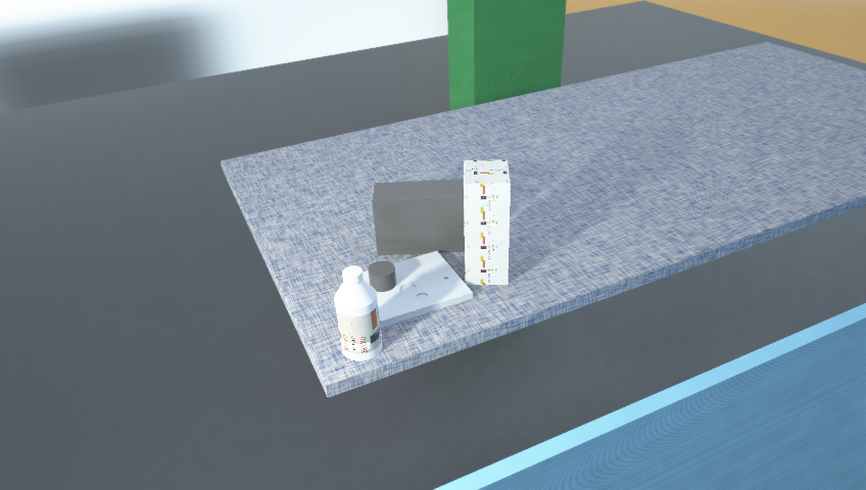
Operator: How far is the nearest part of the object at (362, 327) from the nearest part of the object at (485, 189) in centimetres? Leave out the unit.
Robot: 20.3
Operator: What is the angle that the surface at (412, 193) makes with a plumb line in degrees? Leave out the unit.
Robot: 89
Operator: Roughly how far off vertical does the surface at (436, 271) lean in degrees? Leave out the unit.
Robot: 90
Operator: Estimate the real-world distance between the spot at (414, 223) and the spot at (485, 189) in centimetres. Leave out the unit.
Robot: 21.1
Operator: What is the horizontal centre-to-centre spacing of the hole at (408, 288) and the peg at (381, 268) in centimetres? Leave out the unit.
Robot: 4.9
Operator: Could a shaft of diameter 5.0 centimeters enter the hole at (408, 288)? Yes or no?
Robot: no
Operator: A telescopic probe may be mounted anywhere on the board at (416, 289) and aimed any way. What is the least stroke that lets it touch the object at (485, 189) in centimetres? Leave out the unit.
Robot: 0.6
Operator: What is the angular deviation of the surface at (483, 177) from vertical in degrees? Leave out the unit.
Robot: 90
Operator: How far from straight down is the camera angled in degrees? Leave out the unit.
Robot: 57
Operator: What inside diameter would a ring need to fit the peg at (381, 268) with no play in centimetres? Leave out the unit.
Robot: 4.8
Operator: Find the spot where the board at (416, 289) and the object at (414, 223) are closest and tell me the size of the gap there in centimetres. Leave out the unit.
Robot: 1.2
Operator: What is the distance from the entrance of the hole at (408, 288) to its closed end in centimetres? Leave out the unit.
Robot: 0.3
